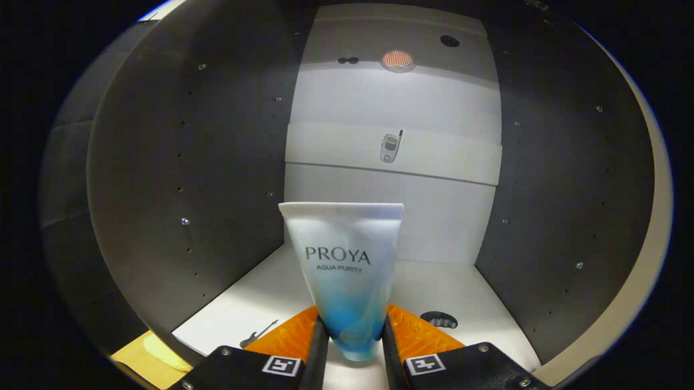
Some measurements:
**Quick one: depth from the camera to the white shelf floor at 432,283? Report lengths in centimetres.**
Roughly 26.9 centimetres.

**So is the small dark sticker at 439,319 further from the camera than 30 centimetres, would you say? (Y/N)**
N.

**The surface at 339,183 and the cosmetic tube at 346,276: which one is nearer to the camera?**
The cosmetic tube at 346,276.

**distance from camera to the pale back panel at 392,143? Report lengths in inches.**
Roughly 12.1 inches.

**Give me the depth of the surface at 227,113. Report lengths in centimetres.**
Roughly 19.5 centimetres.

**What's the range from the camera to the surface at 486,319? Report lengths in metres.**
Roughly 0.176 metres.

